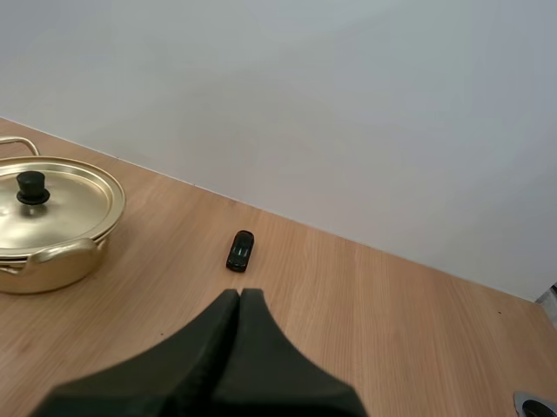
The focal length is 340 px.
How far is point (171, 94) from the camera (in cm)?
48.5
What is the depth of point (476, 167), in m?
0.461
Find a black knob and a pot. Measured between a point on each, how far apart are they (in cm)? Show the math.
Black knob: at (31, 195), depth ≈ 33.0 cm
Pot: at (63, 204), depth ≈ 34.8 cm
Difference across the image ≈ 2.2 cm
Depth difference = 34.8 − 33.0 = 1.8 cm
Distance = √(difference across the image² + depth difference²) = √(2.2² + 1.8²) = 2.8 cm
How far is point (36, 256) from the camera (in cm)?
28.6
